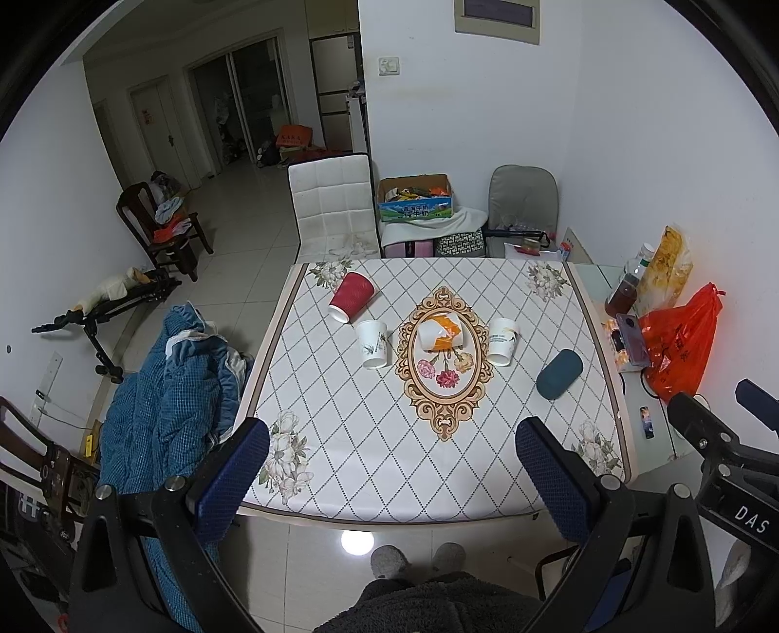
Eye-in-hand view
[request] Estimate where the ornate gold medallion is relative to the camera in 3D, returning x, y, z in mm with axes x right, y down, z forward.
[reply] (107, 129, 673)
